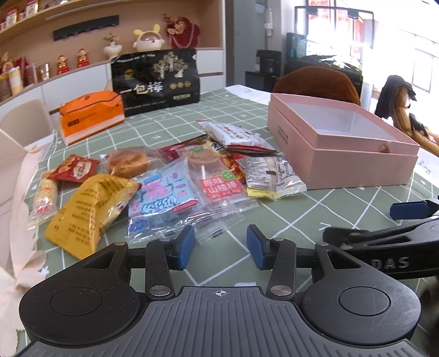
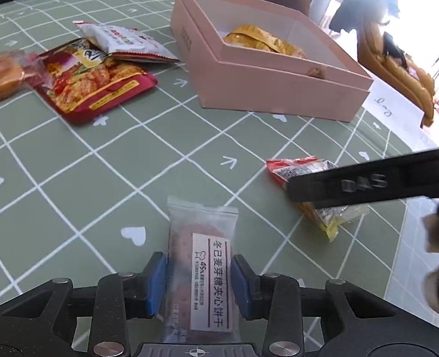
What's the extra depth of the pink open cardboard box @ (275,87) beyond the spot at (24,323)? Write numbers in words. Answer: twenty-two centimetres
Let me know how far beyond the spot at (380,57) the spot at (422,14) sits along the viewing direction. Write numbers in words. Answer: one hundred thirty-six centimetres
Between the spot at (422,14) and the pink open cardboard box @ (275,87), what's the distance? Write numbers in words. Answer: four hundred fifty-three centimetres
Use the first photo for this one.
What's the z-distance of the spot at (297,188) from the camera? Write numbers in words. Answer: twenty centimetres
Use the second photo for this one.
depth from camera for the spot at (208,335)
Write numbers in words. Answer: twelve centimetres
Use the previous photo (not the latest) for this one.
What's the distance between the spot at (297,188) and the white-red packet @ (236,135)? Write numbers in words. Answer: eleven centimetres
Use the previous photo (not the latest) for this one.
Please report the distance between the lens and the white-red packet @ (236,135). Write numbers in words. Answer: twenty-six centimetres
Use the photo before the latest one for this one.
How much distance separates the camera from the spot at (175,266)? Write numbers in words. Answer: nine centimetres
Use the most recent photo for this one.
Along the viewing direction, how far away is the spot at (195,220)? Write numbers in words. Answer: sixteen centimetres
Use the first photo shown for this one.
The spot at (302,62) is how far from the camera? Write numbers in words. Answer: one hundred eighty-two centimetres
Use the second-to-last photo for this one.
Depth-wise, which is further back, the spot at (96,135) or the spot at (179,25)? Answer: the spot at (179,25)
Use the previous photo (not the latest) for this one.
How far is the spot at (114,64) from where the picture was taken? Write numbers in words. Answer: forty centimetres
